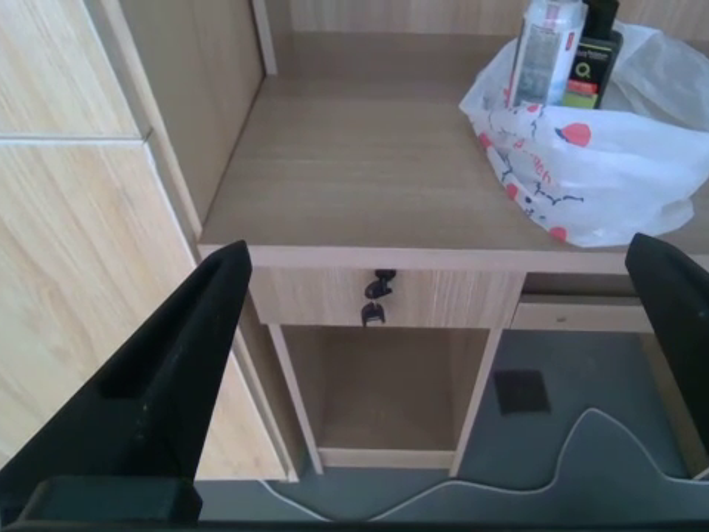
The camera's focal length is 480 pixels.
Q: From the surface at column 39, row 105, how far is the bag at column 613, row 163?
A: ~45.4 centimetres
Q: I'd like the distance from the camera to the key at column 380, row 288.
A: ~49.4 centimetres
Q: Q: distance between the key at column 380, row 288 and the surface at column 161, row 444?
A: ~41.1 centimetres
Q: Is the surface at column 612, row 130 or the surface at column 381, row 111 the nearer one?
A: the surface at column 612, row 130
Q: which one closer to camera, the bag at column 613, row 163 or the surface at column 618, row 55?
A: the bag at column 613, row 163
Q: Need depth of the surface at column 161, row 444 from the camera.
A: ~8.7 centimetres
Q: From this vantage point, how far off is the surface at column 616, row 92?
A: ~58.8 centimetres
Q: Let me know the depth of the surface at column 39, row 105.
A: ~37.9 centimetres
